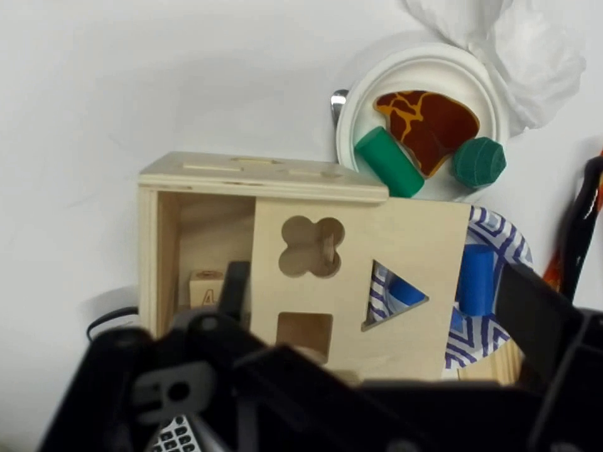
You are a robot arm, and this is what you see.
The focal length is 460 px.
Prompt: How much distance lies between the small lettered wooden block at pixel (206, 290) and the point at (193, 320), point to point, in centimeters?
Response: My estimate is 25.3 centimeters.

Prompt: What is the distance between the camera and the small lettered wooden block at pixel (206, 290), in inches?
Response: Close to 14.2 inches.

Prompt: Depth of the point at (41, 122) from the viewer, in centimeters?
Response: Its depth is about 35.2 centimeters.

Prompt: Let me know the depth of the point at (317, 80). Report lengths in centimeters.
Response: It's 38.1 centimeters away.

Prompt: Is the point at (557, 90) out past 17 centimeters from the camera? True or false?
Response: True.

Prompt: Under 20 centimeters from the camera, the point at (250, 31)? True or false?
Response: False.

